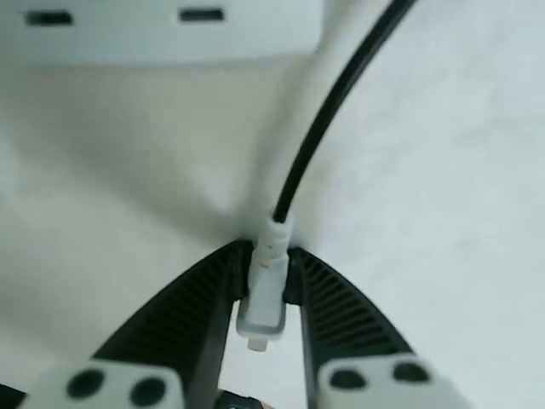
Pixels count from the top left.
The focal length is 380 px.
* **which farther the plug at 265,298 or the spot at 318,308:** plug at 265,298
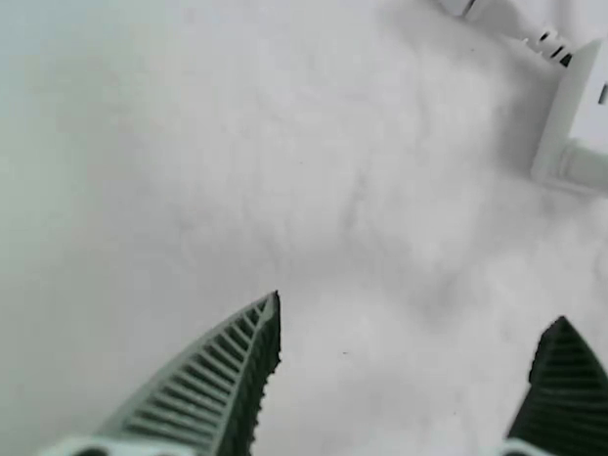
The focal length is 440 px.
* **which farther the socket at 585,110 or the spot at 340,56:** spot at 340,56
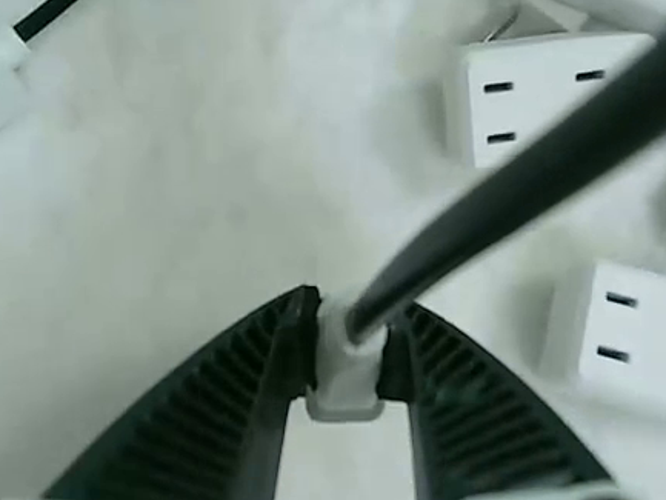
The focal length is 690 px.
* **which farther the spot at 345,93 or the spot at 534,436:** spot at 345,93
